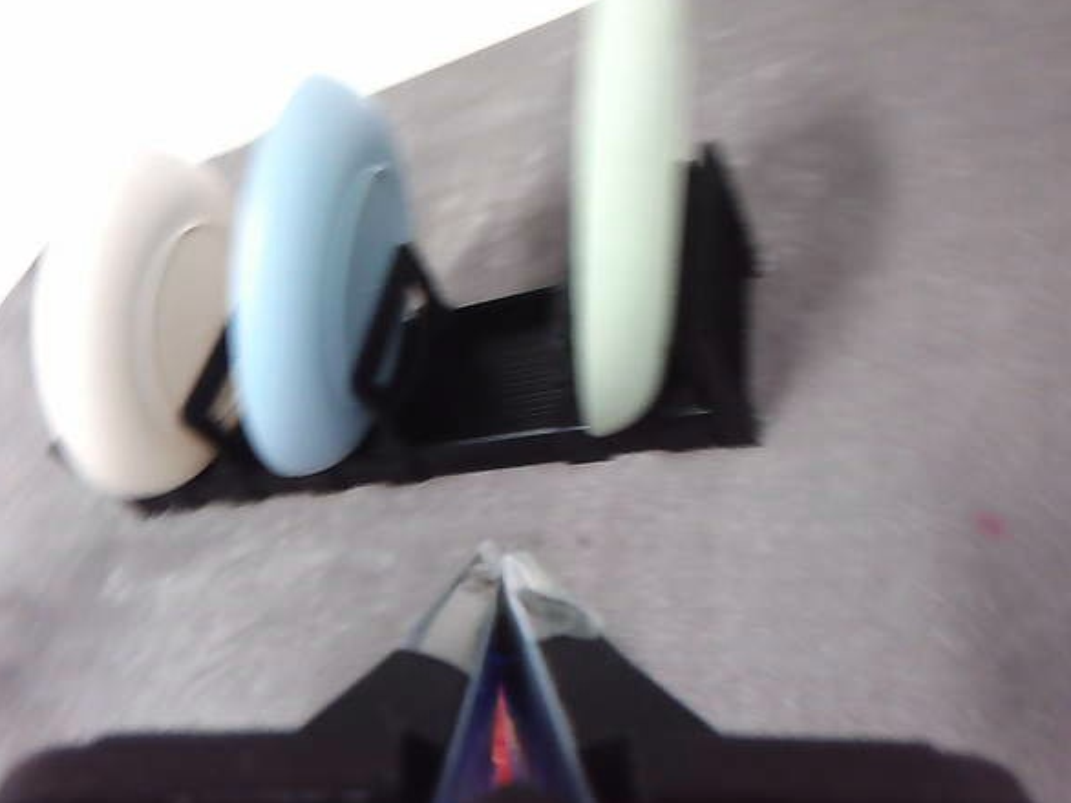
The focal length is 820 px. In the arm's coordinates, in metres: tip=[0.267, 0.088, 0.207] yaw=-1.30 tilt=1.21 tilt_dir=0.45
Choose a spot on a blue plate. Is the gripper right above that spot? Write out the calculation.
Blue plate: pixel (324, 224)
Going straight down, the gripper lands: below the picture
Gap right in the picture ≈ -0.096 m
Gap up in the picture ≈ 0.222 m
Picture right, in the arm's axes = (cos(yaw), sin(yaw)) = (cos(-1.30), sin(-1.30)) = (0.267, -0.964)
Picture up, in the arm's axes = (-sin(yaw), cos(yaw)) = (0.964, 0.267)
Move = gap right × picture right + gap up × picture up = -0.096 × (0.267, -0.964) + 0.222 × (0.964, 0.267) = (0.188, 0.152) m
New position = tip + move = (0.267, 0.088) + (0.188, 0.152) = (0.455, 0.240) m
Distance to move = √(0.188² + 0.152²) = 0.242 m
Lined up (within 0.02 m)? 0.242 ≥ 0.02, so no
